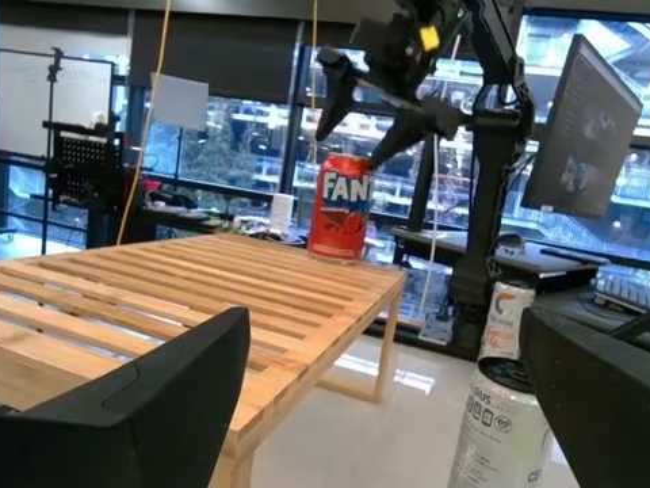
- how far away is the red-sided can from the camera in this shot
(in mm) Roughly is fine.
- About 491 millimeters from the camera.
- Relative to my fingertips, how far to the side is the red-sided can in mm? Roughly is fine.
- Looks like 8 millimeters to the left.
